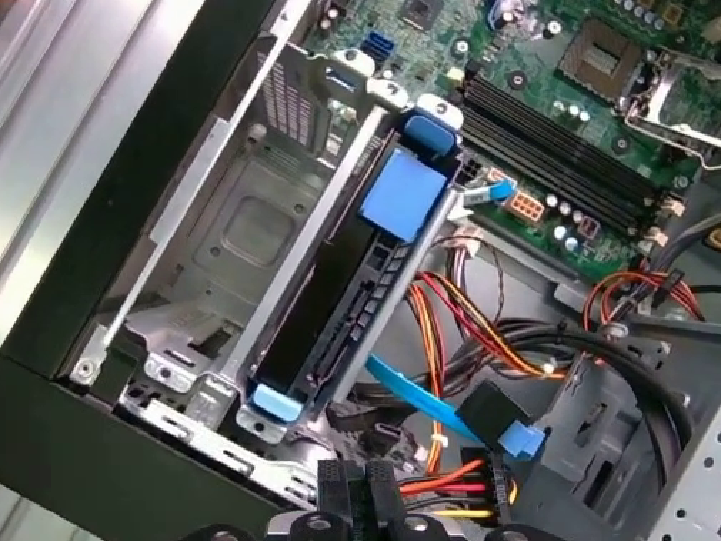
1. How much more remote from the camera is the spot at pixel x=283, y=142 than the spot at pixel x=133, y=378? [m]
0.157m
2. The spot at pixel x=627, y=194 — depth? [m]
0.349m
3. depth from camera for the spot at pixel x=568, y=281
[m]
0.362m
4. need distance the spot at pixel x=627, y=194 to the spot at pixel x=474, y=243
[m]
0.097m
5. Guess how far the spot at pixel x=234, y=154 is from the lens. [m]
0.343m
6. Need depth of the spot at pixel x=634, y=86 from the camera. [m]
0.356m
